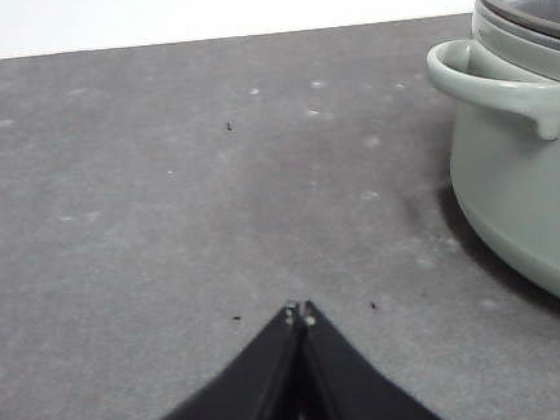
What's the distance from my viewpoint to the surface at column 516, row 167?
0.265 m
If you measured straight from the surface at column 87, row 305 to the surface at column 214, row 102 with a ruler, what would you get?
0.290 m
Could you check if the surface at column 87, row 305 is closer to the camera than 0.1 m? (yes/no)
no
Find the depth of the surface at column 362, row 330.
0.298 m
I'd like the distance from the camera to the surface at column 73, row 199.
0.432 m
